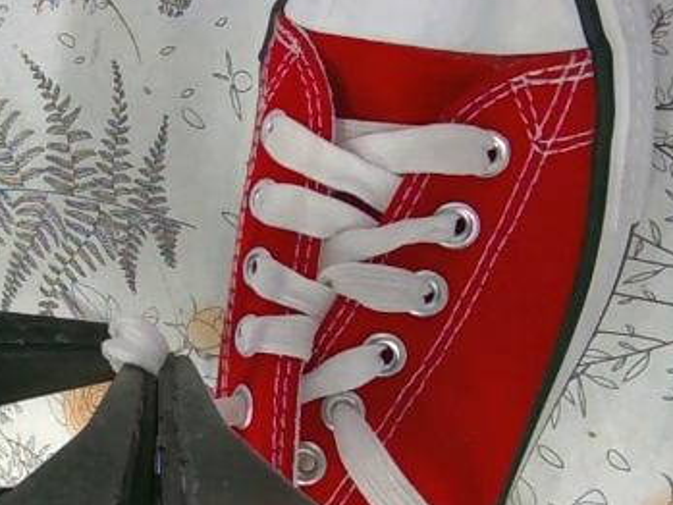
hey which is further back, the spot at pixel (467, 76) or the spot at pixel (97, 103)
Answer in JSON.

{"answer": "spot at pixel (97, 103)"}

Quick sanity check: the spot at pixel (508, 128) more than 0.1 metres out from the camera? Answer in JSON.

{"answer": true}

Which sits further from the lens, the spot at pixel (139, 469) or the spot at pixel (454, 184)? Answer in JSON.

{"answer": "spot at pixel (454, 184)"}

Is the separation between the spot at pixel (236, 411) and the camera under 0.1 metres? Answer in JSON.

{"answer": false}

